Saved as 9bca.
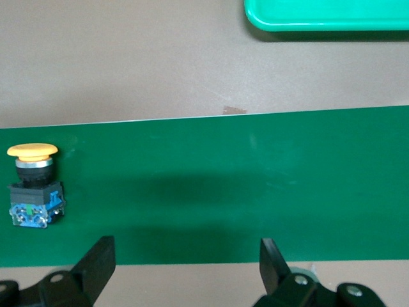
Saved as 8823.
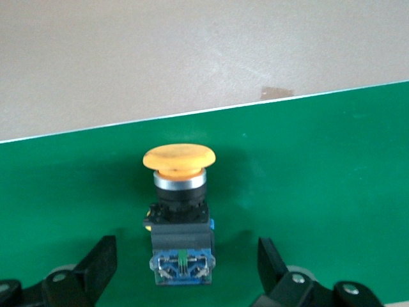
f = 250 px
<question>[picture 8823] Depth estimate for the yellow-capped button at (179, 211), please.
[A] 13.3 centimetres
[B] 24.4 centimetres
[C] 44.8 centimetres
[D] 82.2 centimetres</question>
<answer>A</answer>
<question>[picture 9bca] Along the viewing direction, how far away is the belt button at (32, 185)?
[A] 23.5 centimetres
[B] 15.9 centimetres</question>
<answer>A</answer>
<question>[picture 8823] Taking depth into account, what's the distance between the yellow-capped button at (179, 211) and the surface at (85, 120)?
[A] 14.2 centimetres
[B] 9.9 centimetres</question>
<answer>A</answer>
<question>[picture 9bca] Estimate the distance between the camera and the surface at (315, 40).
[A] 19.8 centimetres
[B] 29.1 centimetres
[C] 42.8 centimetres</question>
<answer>B</answer>
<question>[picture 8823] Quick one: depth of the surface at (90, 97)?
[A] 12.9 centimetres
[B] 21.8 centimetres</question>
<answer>B</answer>
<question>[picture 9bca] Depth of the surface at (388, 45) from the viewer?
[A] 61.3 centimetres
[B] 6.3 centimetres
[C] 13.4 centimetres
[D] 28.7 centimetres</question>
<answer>D</answer>
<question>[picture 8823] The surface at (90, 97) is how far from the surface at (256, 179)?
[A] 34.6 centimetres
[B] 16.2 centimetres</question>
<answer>B</answer>
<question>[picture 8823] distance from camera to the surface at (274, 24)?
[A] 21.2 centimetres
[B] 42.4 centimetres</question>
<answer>A</answer>
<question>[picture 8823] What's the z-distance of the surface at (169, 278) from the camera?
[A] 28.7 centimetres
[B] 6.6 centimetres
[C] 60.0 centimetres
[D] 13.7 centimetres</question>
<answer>D</answer>
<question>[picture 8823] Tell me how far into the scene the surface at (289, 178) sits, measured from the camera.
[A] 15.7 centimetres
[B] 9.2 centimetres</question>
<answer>A</answer>
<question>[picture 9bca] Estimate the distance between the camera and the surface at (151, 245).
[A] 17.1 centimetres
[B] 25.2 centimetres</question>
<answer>B</answer>
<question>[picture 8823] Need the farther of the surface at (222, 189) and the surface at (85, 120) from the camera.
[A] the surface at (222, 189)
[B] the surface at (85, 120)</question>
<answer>B</answer>
